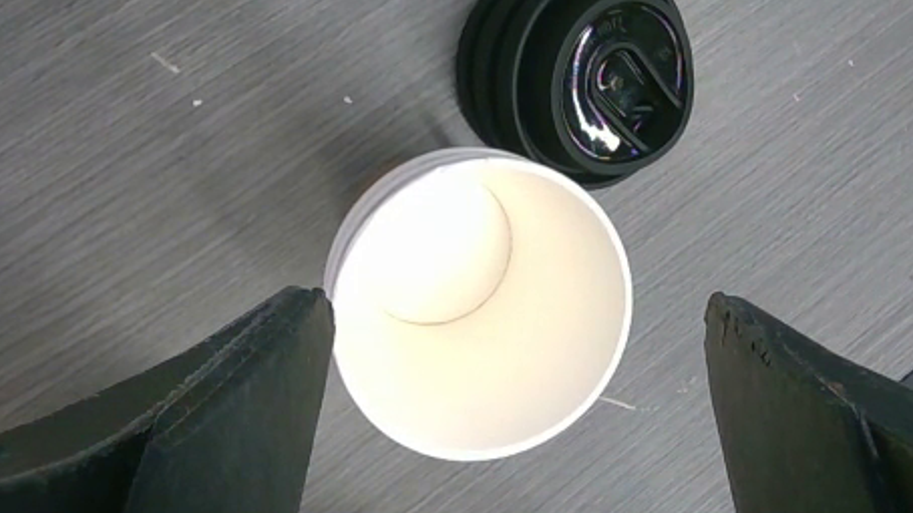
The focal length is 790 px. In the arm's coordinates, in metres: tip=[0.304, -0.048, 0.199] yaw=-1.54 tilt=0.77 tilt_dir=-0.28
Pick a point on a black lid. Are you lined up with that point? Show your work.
Black lid: pixel (574, 65)
Spot straight below the gripper: (387, 186)
Gap right in the picture ≈ 0.061 m
Gap up in the picture ≈ 0.048 m
Picture right, in the arm's axes = (cos(yaw), sin(yaw)) = (cos(-1.54), sin(-1.54)) = (0.031, -1.000)
Picture up, in the arm's axes = (-sin(yaw), cos(yaw)) = (1.000, 0.031)
Move = gap right · picture right + gap up · picture up = 0.061 · (0.031, -1.000) + 0.048 · (1.000, 0.031) = (0.050, -0.060) m
Target = tip + move = (0.304, -0.048) + (0.050, -0.060) = (0.354, -0.108) m
Length of the move = √(0.050² + (-0.060)²) = 0.078 m
Lined up (within 0.02 m)? 0.078 ≥ 0.02, so no
